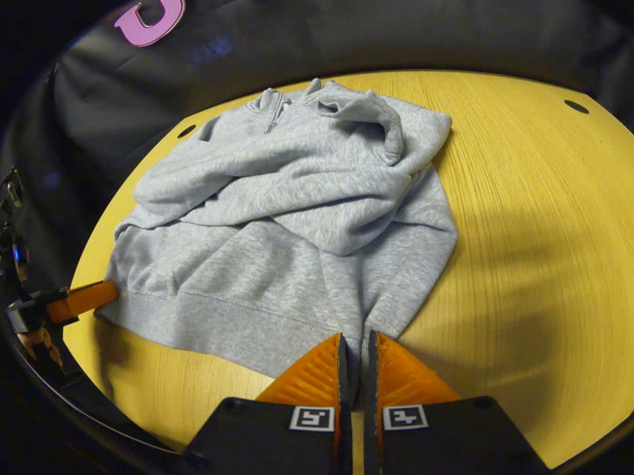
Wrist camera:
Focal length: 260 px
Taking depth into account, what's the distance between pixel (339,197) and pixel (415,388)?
about 14.3cm
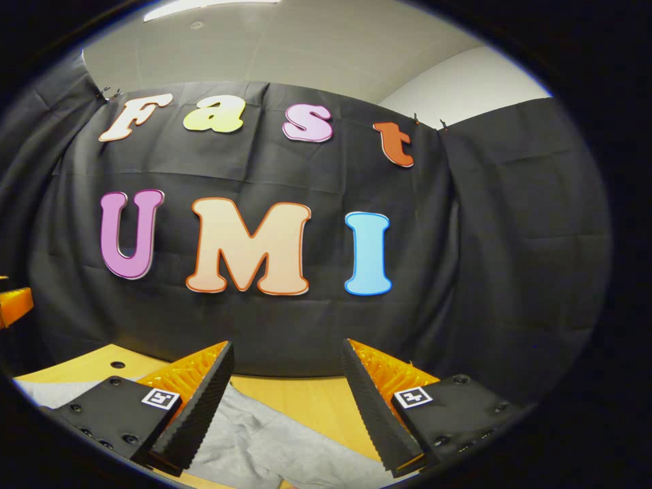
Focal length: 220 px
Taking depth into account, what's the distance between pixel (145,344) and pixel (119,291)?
about 23.1cm
